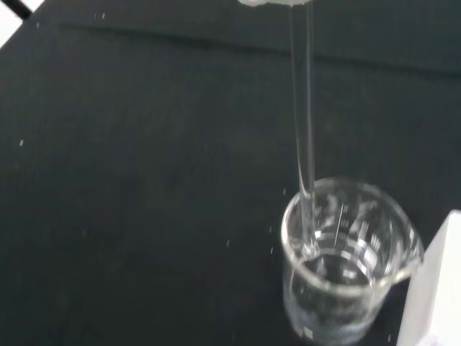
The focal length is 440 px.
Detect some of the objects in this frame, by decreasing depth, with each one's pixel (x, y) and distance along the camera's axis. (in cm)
1. clear glass beaker: [366, 244], 29.1 cm
2. white box: [432, 314], 22.7 cm

